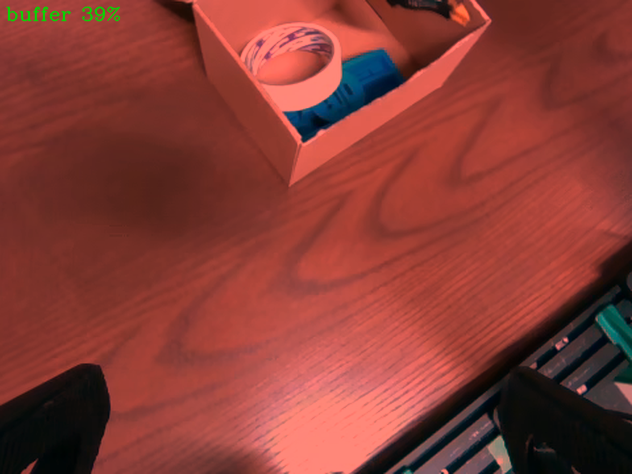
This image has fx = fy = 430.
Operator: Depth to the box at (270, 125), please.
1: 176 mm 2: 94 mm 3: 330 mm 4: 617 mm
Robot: 3
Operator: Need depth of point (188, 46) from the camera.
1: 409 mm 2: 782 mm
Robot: 1
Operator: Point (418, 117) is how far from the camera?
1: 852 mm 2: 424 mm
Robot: 2
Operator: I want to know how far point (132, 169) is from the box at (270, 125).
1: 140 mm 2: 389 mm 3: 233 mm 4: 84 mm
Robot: 1
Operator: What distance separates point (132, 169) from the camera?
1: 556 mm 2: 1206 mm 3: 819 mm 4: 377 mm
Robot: 4
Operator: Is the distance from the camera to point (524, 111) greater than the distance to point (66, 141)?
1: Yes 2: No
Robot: 1
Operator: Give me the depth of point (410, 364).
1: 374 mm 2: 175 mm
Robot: 1
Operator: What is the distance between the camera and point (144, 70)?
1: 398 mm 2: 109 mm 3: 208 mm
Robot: 1
